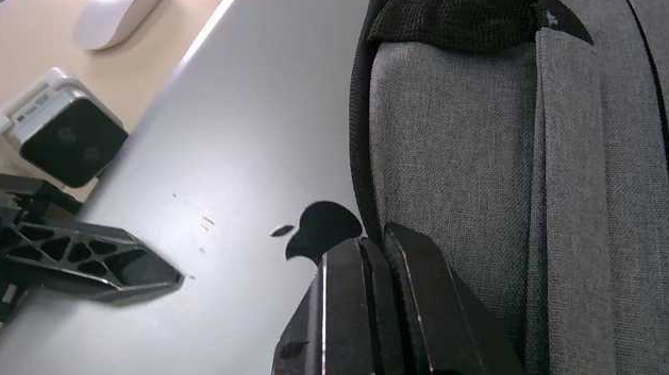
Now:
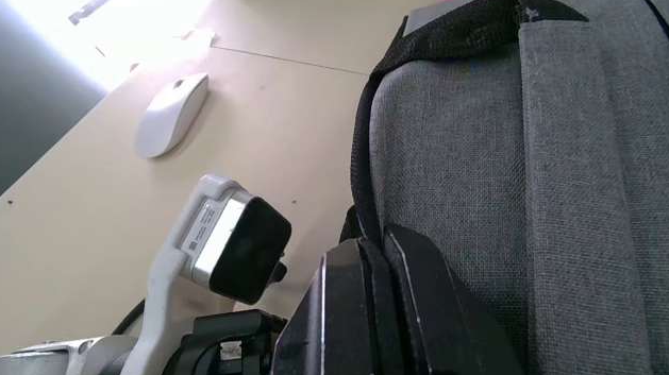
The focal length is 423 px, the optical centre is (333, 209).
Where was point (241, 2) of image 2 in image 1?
out of view
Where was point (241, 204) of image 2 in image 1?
moved
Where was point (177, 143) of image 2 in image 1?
[121, 40]
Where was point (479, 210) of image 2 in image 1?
moved
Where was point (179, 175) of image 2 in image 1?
[119, 74]
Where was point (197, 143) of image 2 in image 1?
[143, 45]
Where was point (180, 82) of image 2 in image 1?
out of view
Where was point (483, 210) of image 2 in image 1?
moved
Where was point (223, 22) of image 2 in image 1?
out of view
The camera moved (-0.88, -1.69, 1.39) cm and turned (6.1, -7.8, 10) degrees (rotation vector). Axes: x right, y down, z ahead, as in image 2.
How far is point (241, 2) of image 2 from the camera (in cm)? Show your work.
In image 1: out of view, so can't triangulate
Depth ≈ 54.9 cm
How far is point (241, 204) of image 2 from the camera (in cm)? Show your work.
In image 1: it moved, so can't triangulate
Depth ≈ 16.4 cm
